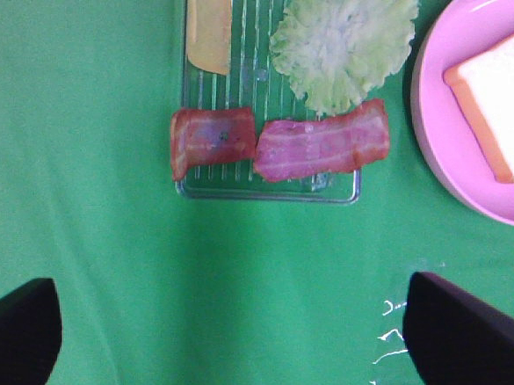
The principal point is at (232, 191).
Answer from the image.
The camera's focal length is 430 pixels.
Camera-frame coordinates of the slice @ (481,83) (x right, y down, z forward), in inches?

[7.9, -3.5, 14.0]

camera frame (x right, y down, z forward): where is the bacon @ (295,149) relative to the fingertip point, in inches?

[2.0, -2.6, 9.1]

